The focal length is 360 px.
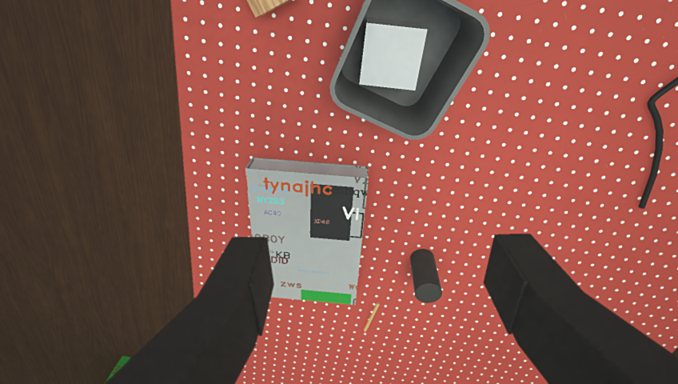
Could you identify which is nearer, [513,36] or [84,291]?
[513,36]

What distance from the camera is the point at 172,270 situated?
1513 millimetres

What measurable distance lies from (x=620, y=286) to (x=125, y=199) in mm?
1460

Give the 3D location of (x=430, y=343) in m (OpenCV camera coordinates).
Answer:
(0.130, 0.215, 0.510)

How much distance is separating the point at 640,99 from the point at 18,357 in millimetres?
2754

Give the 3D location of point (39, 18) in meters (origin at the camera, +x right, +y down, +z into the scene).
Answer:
(-0.862, -0.498, 1.033)

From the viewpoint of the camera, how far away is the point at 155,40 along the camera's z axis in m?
1.039

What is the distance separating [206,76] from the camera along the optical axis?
0.339 metres

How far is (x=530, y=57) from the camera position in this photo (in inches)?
12.17

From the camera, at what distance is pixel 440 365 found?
533mm

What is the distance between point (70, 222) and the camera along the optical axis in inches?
55.97

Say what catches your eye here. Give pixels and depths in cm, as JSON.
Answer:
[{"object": "book", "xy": [309, 226], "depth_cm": 38.8}, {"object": "bin", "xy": [437, 70], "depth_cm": 31.2}, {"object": "cylinder", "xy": [425, 276], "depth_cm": 38.5}, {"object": "block", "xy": [392, 53], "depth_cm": 27.1}]

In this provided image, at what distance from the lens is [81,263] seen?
1.535 m

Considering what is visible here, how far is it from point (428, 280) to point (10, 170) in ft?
5.271

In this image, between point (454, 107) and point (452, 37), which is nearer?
point (452, 37)

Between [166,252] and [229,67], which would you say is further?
[166,252]

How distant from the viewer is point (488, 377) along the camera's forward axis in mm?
539

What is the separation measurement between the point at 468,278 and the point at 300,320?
0.771 ft
